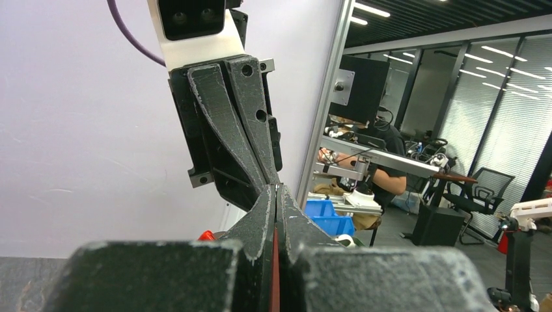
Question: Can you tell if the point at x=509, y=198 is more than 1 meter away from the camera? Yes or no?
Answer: yes

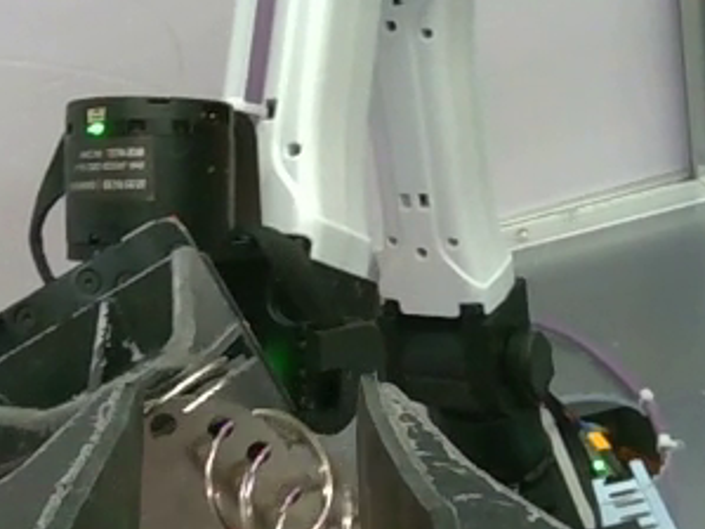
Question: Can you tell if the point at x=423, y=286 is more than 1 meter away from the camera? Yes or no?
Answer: no

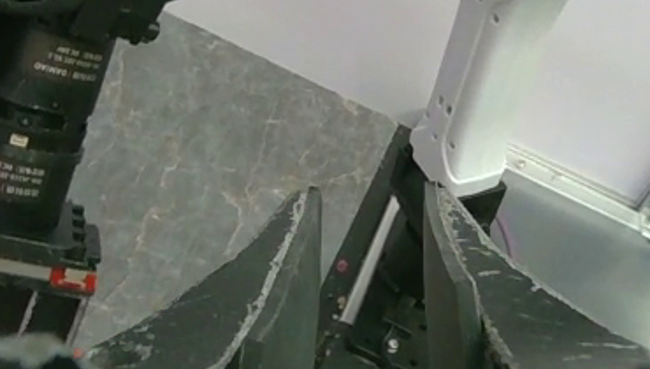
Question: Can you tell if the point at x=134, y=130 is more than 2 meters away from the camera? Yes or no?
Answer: no

